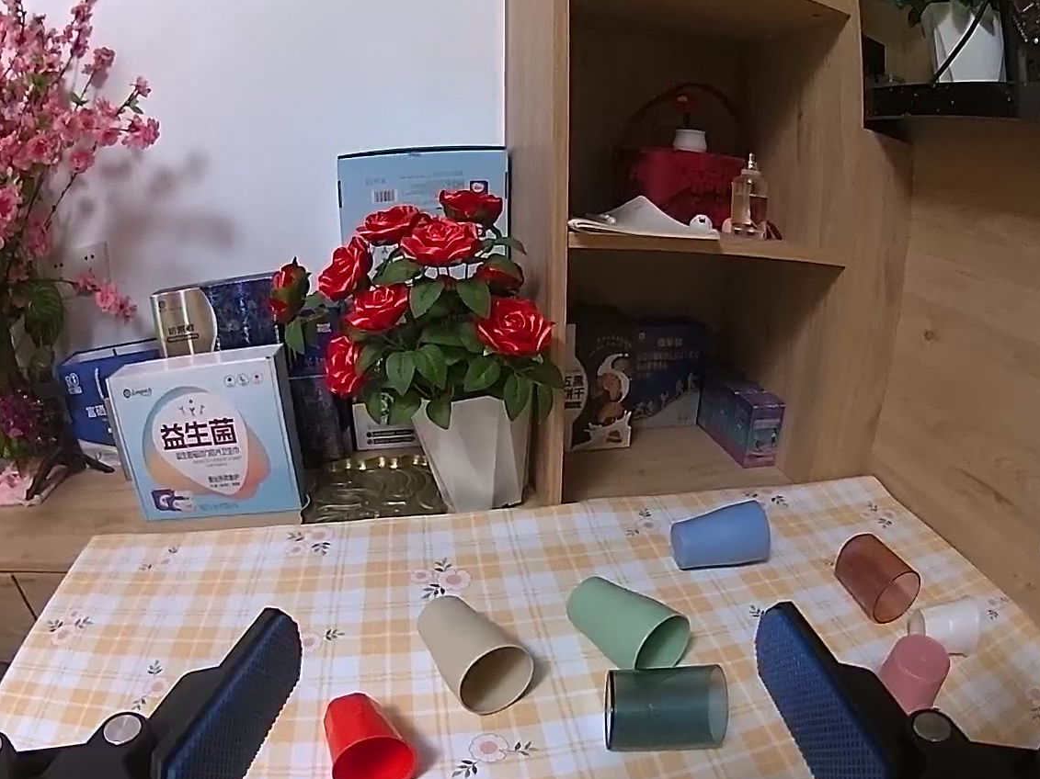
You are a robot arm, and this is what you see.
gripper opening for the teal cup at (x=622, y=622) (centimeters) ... 6
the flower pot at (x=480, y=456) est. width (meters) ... 0.13
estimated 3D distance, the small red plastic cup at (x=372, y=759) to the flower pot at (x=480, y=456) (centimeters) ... 41
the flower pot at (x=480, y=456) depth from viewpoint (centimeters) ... 72
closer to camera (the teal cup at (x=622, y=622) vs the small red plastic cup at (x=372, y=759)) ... small red plastic cup
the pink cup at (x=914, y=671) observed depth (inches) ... 13
